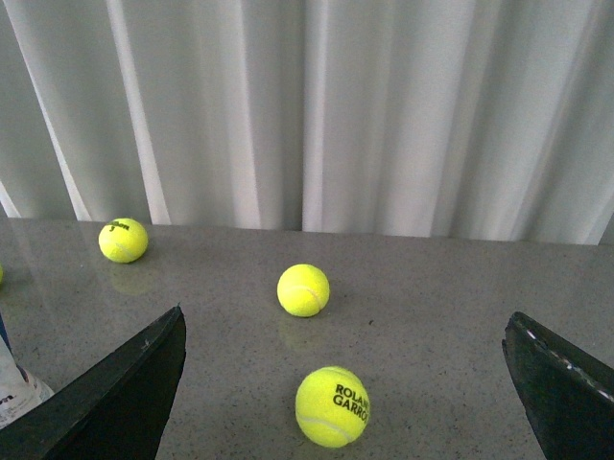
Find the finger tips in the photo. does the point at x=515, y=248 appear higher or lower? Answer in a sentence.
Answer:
The point at x=515, y=248 is higher in the photo.
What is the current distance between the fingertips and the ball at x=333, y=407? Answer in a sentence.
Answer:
From the fingertips, the distance to the ball at x=333, y=407 comes to 25.5 cm.
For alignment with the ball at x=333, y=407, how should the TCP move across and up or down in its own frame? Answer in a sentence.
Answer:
The alignment correction needed for the ball at x=333, y=407 in the gripper's own frame is 1.4 cm right and 21.9 cm down.
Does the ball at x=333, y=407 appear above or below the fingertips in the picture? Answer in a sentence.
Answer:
The ball at x=333, y=407 appears below the fingertips in the picture.
